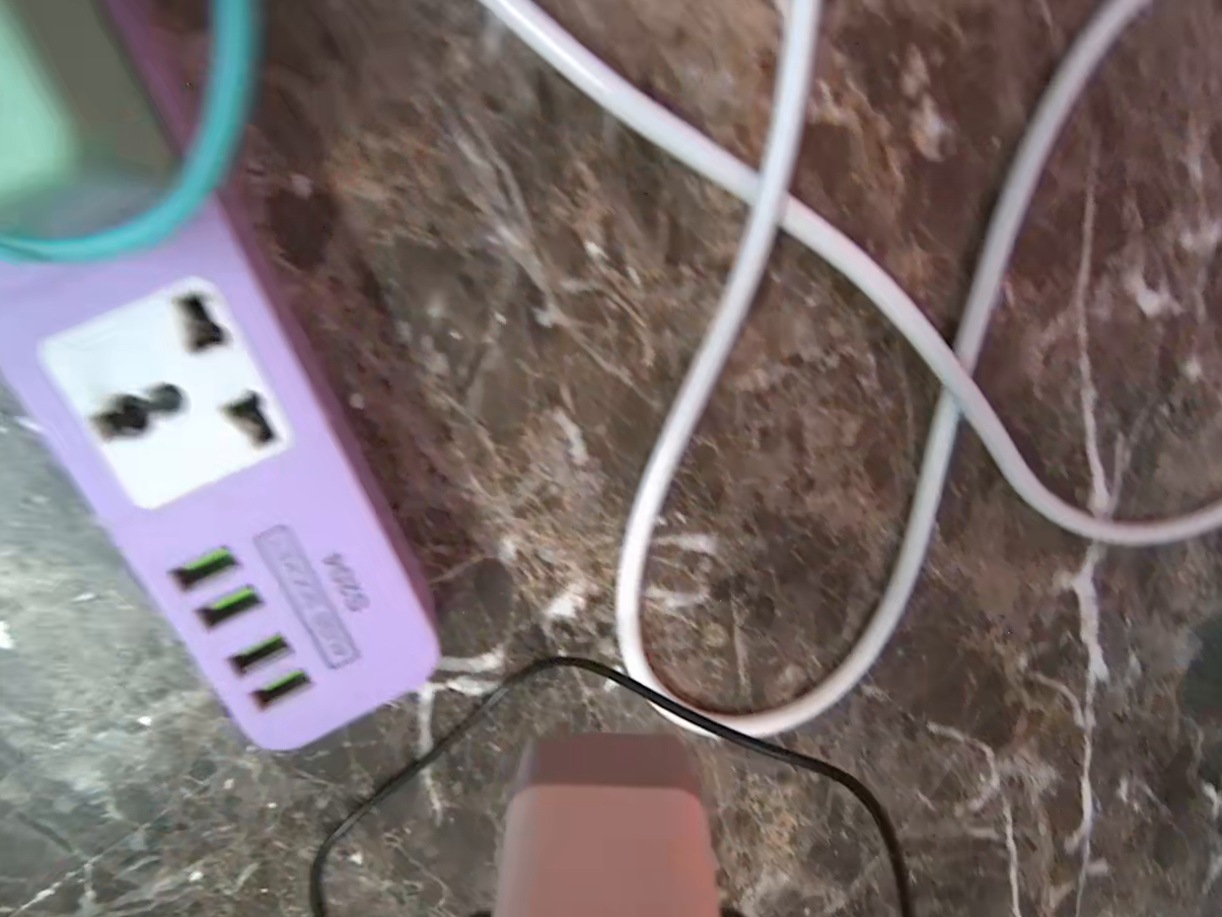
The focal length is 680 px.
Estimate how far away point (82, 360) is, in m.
0.130
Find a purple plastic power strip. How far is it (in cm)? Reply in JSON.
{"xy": [302, 526], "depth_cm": 15.0}
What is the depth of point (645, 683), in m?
0.222
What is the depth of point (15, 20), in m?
0.081
